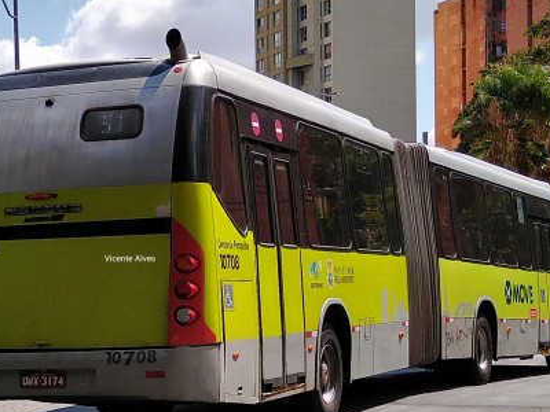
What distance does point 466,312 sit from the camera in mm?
18559

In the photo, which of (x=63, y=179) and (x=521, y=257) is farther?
(x=521, y=257)

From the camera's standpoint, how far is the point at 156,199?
33.2 feet

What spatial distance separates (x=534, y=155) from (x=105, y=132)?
33.4 m

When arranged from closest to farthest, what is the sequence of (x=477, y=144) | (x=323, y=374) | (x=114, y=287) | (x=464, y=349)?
(x=114, y=287), (x=323, y=374), (x=464, y=349), (x=477, y=144)

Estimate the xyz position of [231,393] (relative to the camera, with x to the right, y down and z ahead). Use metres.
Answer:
(-0.37, 1.62, 10.46)

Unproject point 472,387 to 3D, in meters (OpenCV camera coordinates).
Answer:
(3.03, 2.80, 18.70)

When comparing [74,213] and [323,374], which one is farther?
[323,374]

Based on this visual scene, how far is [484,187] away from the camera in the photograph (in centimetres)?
1992

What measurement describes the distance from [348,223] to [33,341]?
15.5 feet

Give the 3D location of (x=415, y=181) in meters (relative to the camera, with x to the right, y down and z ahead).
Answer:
(1.95, -0.33, 16.90)

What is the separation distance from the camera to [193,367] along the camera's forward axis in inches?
392

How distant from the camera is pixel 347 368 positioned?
13657 mm

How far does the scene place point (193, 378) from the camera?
9958 mm

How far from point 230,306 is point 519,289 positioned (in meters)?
11.9

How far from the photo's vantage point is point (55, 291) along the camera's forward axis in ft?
34.0

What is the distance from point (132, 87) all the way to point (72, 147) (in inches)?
29.1

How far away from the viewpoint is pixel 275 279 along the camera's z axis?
11.5 metres

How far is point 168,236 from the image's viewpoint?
10074 millimetres

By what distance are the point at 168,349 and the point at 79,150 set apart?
191 cm

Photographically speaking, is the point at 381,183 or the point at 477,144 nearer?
the point at 381,183

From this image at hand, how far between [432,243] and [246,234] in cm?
687

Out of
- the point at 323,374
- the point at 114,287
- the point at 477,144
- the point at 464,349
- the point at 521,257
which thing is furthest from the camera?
the point at 477,144
